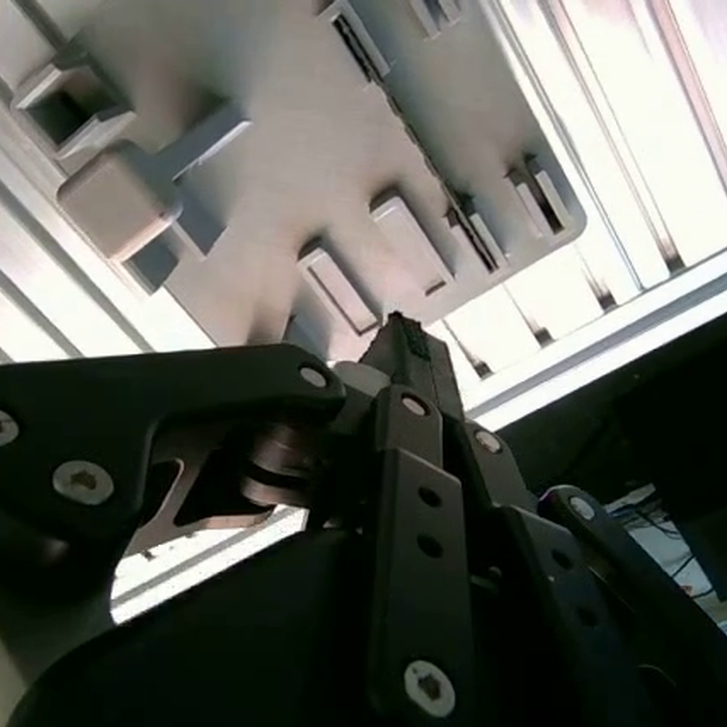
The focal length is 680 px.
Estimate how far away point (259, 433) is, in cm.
11.1
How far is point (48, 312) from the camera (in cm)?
39.2
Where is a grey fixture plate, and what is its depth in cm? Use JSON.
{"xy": [326, 152], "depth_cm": 33.3}
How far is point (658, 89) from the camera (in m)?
0.317
